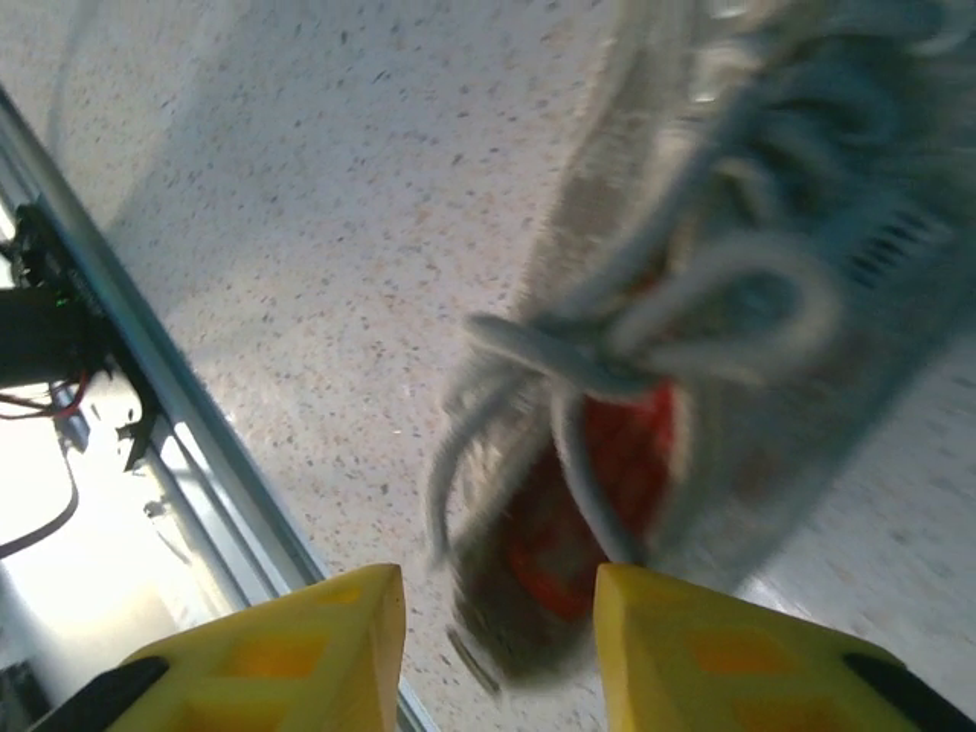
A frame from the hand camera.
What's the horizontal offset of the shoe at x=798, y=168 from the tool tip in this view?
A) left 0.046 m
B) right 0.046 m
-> B
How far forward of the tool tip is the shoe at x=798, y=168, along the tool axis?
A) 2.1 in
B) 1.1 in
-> B
